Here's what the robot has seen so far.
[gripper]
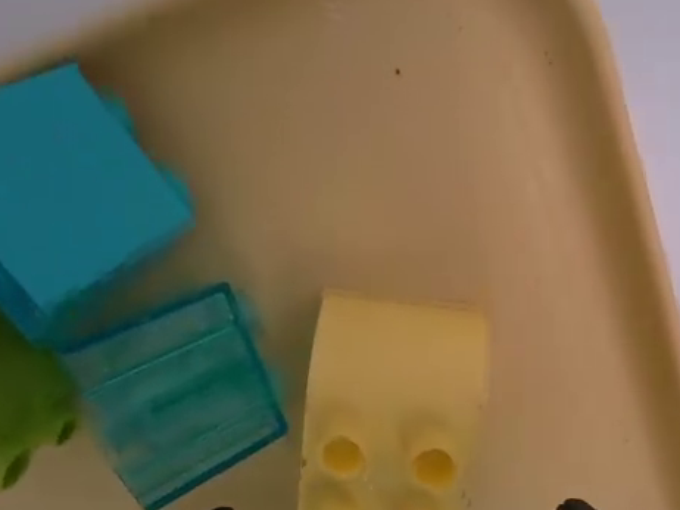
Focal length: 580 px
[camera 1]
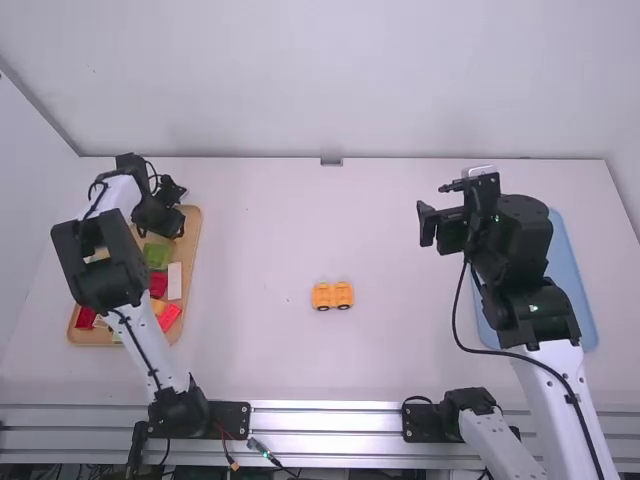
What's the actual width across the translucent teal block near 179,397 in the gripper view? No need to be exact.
It measures about 3 cm.
